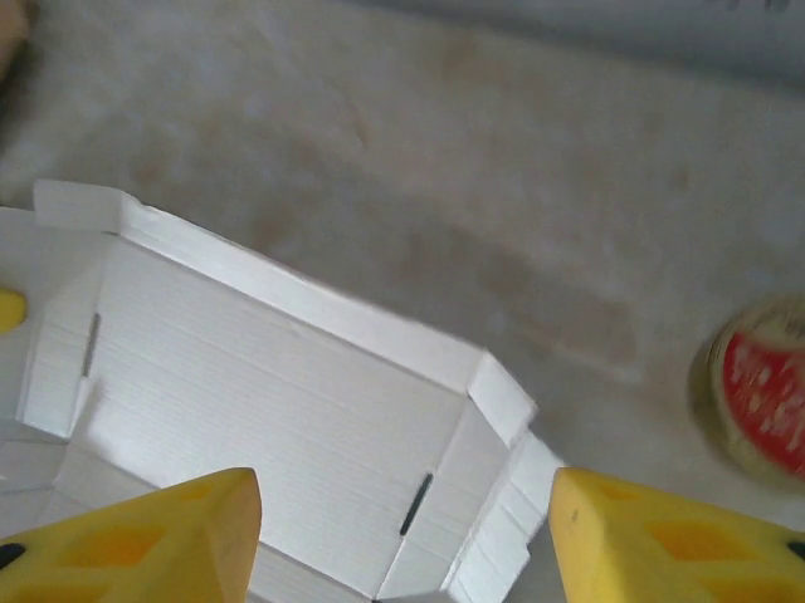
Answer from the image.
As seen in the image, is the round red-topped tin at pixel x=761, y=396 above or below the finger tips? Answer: above
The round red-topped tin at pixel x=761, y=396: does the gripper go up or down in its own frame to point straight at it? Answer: down
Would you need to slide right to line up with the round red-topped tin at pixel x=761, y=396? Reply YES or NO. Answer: YES
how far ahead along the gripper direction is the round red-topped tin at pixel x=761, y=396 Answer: 4.7 in
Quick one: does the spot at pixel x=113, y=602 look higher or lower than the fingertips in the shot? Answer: lower
